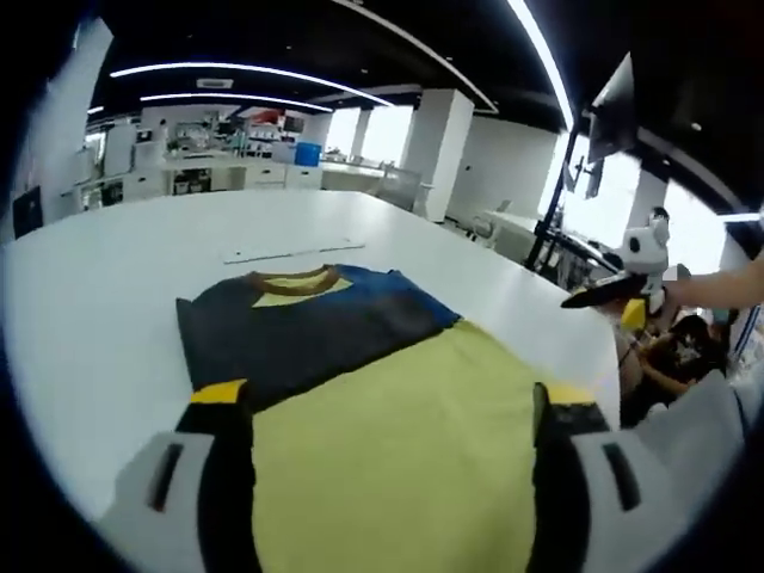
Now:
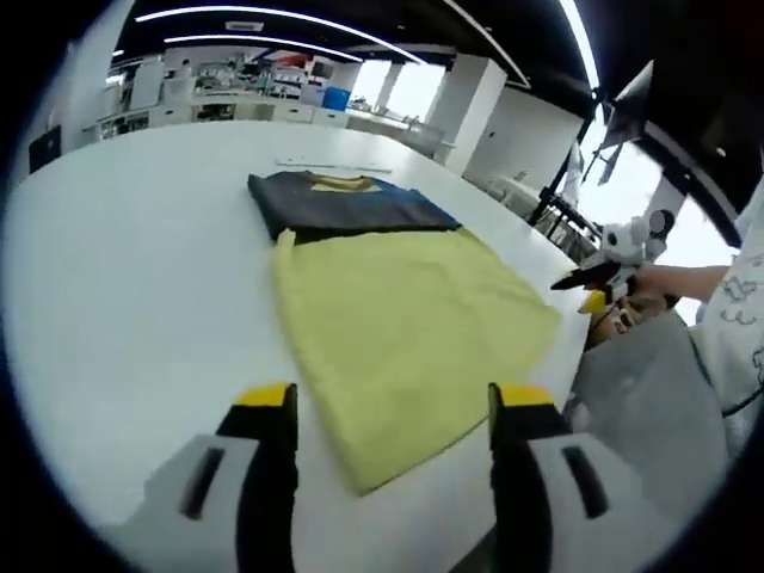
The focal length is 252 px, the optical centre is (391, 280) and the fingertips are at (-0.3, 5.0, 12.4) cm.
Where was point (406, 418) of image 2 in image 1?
out of view
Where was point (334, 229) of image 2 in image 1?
[287, 384]
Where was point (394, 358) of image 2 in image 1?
out of view
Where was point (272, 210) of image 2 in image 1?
[197, 357]
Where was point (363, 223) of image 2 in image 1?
[326, 362]
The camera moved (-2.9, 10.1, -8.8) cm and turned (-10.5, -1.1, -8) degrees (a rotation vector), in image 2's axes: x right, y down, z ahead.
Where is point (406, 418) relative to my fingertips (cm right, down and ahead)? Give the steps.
Match in image 1: out of view, so can't triangulate
Depth by eye ≈ 15.3 cm
Right of the camera ≈ 1.0 cm
Down from the camera ≈ 9.4 cm
Offset = (right, down, depth) − fingertips = (1.0, 9.4, 15.3) − (-0.3, 5.0, 12.4) = (1.3, 4.4, 2.9) cm
Between the fingers? no
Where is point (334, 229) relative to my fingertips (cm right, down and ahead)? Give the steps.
Match in image 1: (287, 384)
Lens distortion: too large to triangulate
Depth by eye ≈ 29.0 cm
Right of the camera ≈ -6.7 cm
Down from the camera ≈ -6.0 cm
Offset = (right, down, depth) − fingertips = (-6.7, -6.0, 29.0) − (-0.3, 5.0, 12.4) = (-6.4, -11.0, 16.6) cm
Between the fingers? no
